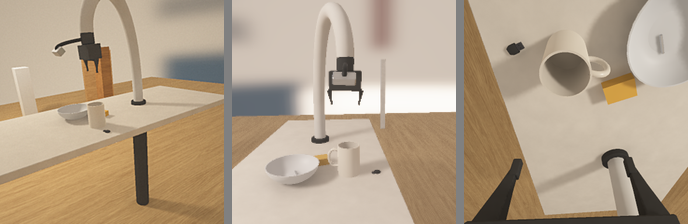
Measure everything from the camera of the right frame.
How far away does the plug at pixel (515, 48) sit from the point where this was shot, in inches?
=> 12.0 in.
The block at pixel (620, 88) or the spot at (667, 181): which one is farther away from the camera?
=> The spot at (667, 181).
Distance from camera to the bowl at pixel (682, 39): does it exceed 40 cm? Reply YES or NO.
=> NO.
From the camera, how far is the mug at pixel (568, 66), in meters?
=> 0.333 m.
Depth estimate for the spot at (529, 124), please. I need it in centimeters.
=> 43.6 cm.
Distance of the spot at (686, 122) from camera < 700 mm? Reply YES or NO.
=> YES.
